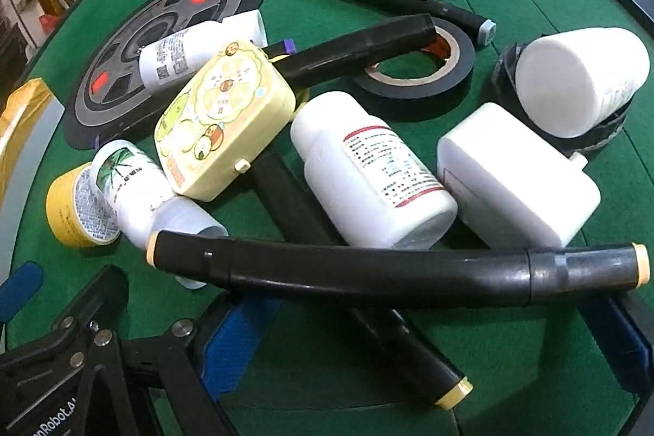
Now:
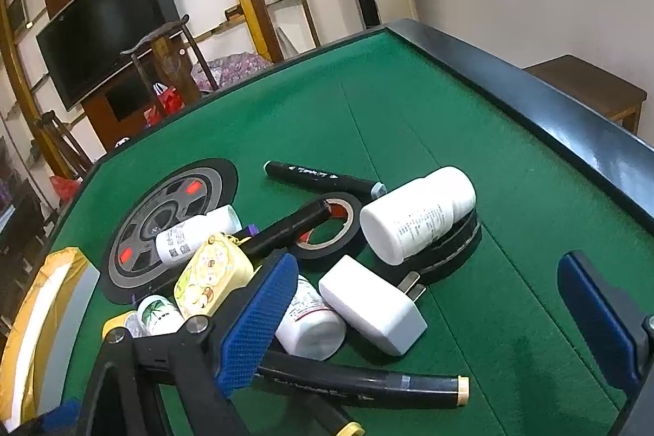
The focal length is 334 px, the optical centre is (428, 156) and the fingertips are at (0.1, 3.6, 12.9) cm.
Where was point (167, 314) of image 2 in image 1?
[138, 170]
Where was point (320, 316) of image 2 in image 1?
[438, 201]
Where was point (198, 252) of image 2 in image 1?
[204, 69]
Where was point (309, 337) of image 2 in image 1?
[414, 234]
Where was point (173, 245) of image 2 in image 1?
[164, 61]
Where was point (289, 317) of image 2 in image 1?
[384, 197]
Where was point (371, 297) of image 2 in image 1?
[537, 175]
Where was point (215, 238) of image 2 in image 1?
[239, 47]
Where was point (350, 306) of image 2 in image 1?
[500, 182]
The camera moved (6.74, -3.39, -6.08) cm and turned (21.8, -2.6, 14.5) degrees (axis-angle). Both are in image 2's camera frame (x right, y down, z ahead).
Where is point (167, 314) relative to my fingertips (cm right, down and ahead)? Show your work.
Match in image 1: (138, 170)
Lens distortion: too large to triangulate
Estimated depth ≈ 15.0 cm
Right of the camera ≈ -17.2 cm
Down from the camera ≈ 10.4 cm
Offset = (right, down, depth) - fingertips = (-17.2, 10.4, 15.0) - (0.1, 3.6, 12.9) = (-17.3, 6.8, 2.1) cm
If I closed now, would that point be between the fingertips? no
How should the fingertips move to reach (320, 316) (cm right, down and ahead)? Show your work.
Match in image 1: (438, 201)
Lens distortion: too large to triangulate
Estimated depth ≈ 14.3 cm
Right of the camera ≈ -5.2 cm
Down from the camera ≈ 7.7 cm
Offset = (right, down, depth) - fingertips = (-5.2, 7.7, 14.3) - (0.1, 3.6, 12.9) = (-5.3, 4.1, 1.4) cm
If I closed now, would that point be between the fingertips? no
